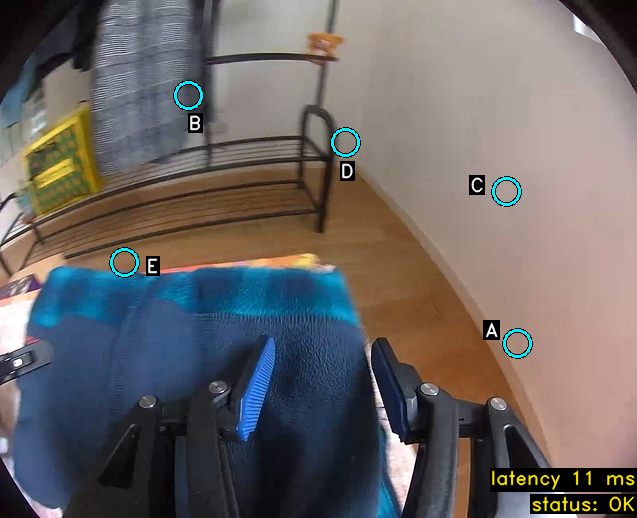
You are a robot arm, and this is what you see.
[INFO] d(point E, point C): 1157 millimetres.
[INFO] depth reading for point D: 1089 millimetres.
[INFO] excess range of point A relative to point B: 85 millimetres.
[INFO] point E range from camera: 621 millimetres.
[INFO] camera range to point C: 481 millimetres.
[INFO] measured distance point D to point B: 834 millimetres.
